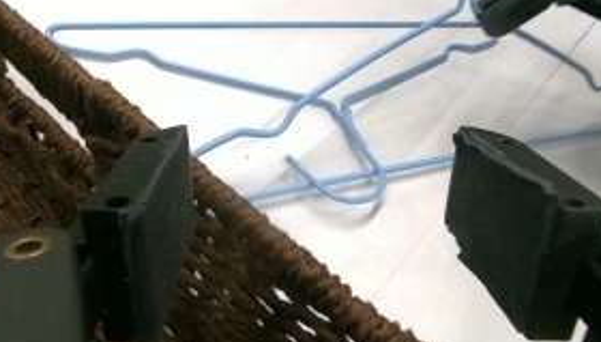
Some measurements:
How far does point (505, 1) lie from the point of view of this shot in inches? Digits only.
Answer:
11.9
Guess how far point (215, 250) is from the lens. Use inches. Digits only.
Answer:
6.0
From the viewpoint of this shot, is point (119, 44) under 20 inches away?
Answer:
yes
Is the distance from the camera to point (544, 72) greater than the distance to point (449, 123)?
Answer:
yes
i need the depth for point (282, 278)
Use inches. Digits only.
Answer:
5.2
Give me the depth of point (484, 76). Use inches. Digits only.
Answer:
16.3
